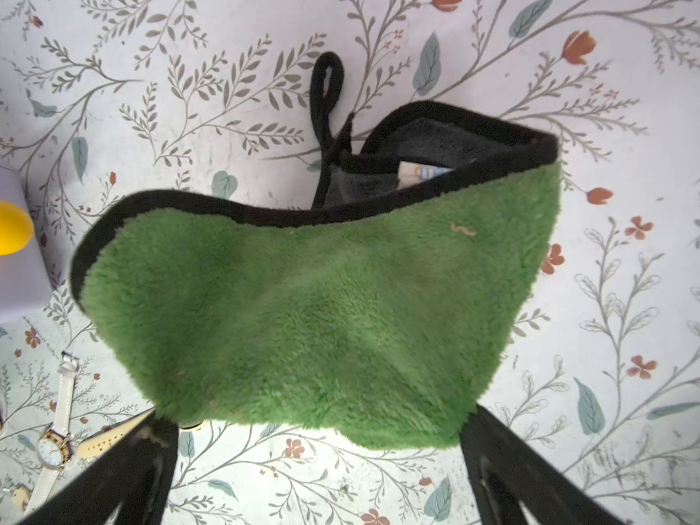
the surface at x=71, y=231 distance to camera = 21.1 cm
the surface at x=614, y=276 z-depth = 18.3 cm
measured depth of the surface at x=66, y=80 = 19.3 cm
the surface at x=539, y=30 distance to camera = 16.7 cm
distance camera to the surface at x=86, y=214 = 20.7 cm
